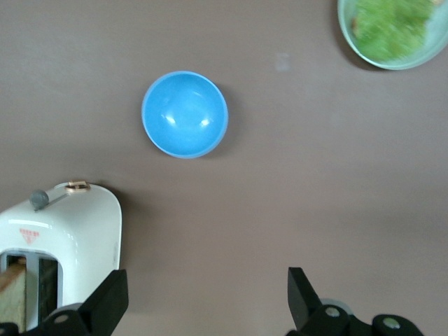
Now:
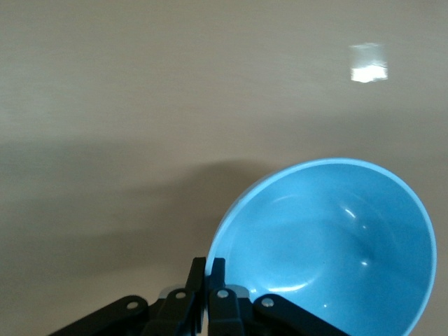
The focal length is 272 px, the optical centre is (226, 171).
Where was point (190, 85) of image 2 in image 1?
[195, 61]
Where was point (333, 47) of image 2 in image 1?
[268, 53]
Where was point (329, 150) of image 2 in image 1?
[260, 105]
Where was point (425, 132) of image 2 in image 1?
[314, 105]
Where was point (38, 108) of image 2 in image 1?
[127, 61]
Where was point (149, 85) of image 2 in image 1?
[177, 58]
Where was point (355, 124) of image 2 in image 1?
[275, 94]
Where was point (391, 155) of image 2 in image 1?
[294, 114]
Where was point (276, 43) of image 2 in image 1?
[240, 48]
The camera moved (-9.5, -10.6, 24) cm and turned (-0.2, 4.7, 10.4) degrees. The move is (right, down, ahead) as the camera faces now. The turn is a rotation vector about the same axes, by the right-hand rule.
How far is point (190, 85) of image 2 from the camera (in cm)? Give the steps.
Same point in image 1: (195, 61)
Lens distortion: small
Corrected for the turn = (195, 61) rotated by (0.2, -4.7, -10.4) degrees = (152, 68)
Parallax in x = 152 - 190 = -38 px
Pixels from centre = 152 - 226 = -74 px
Depth = (focal length · move right - pixels from centre · move ahead) / parallax = (272 · (-9.5) - (-74) · 24) / (-38) = (-2584 - (-1776)) / (-38) = -808 / (-38) = 21.3 cm
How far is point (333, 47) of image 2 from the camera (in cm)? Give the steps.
Same point in image 1: (268, 53)
Lens distortion: small
Corrected for the turn = (268, 53) rotated by (0.2, -4.7, -10.4) degrees = (224, 49)
Parallax in x = 224 - 333 = -109 px
Pixels from centre = 224 - 226 = -2 px
Depth = (focal length · move right - pixels from centre · move ahead) / parallax = (272 · (-9.5) - (-2) · 24) / (-109) = (-2584 - (-48)) / (-109) = -2536 / (-109) = 23.3 cm
